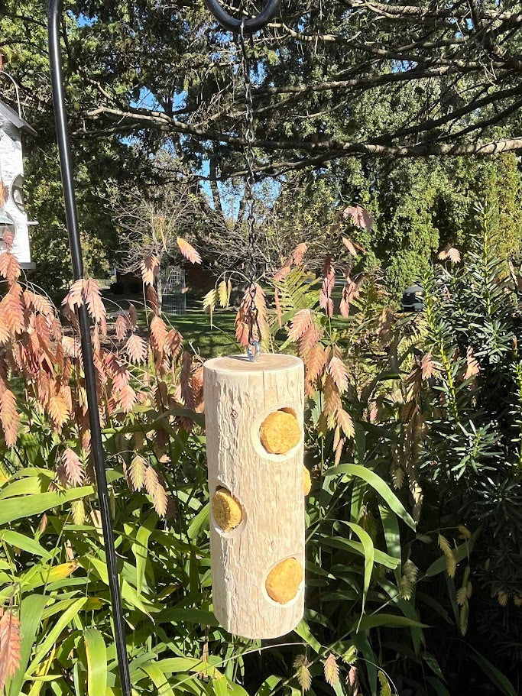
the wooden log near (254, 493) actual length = 324 mm.
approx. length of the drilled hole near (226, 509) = 51 mm.
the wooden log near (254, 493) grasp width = 104 mm.
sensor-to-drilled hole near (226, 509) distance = 905 mm.
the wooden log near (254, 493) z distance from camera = 887 mm.
